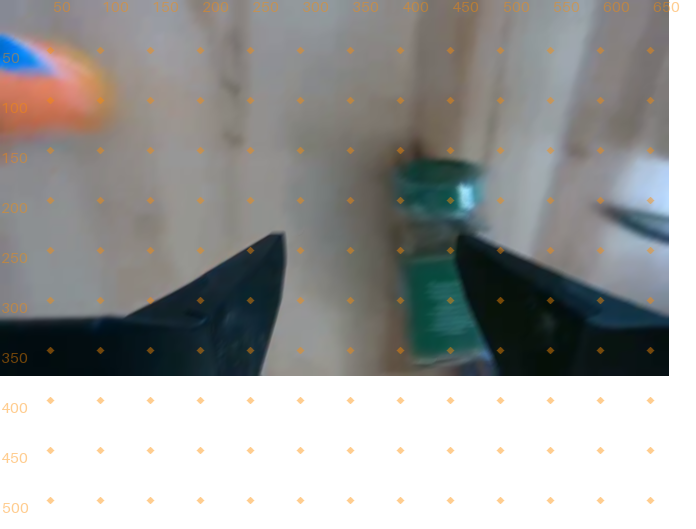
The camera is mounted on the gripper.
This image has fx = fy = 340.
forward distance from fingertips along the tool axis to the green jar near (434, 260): 0.044 m
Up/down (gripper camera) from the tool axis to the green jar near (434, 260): down
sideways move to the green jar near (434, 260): 0.035 m to the right
